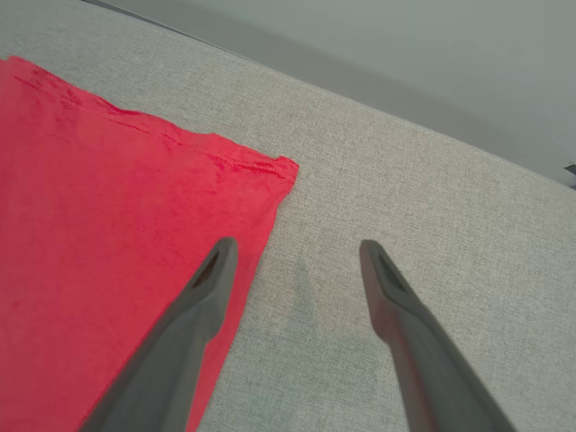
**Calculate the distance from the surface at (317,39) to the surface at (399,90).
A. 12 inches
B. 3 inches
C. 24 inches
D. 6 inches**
D.

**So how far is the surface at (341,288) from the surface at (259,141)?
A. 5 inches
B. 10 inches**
A.

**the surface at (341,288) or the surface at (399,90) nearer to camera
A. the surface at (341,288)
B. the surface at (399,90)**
A.

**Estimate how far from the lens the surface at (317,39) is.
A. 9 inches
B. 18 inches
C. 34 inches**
B.

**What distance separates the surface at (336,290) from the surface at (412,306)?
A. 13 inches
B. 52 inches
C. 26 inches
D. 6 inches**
D.

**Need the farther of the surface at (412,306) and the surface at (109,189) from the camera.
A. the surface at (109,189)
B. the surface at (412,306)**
A.

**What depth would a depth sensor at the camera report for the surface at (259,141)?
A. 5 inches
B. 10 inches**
B.

